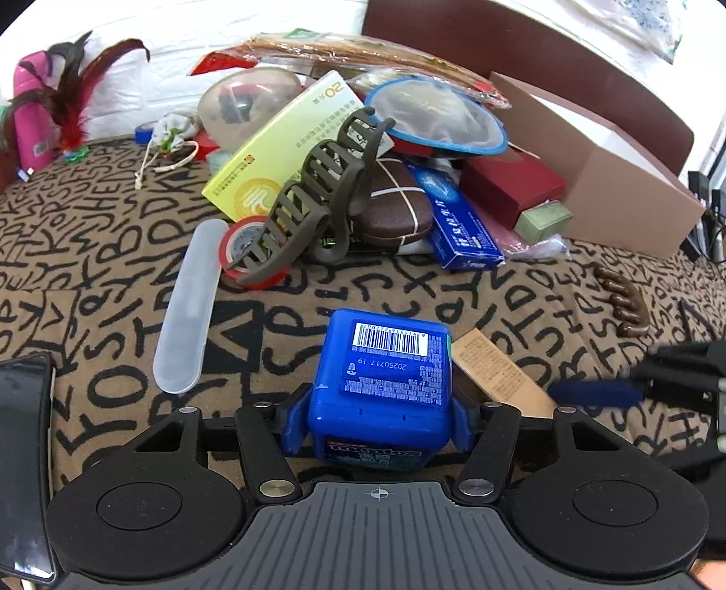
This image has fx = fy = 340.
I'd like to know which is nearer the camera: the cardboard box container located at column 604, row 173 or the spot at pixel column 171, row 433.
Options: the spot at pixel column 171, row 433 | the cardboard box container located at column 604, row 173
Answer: the spot at pixel column 171, row 433
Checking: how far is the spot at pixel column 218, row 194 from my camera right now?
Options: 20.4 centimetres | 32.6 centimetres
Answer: 20.4 centimetres
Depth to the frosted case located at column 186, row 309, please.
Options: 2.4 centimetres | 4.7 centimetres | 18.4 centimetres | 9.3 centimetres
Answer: 18.4 centimetres
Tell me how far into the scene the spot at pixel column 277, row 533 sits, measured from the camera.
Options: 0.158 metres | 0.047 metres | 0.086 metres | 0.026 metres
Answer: 0.047 metres
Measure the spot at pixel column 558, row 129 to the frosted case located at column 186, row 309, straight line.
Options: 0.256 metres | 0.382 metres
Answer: 0.382 metres
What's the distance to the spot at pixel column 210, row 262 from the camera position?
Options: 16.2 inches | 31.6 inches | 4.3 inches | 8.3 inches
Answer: 8.3 inches
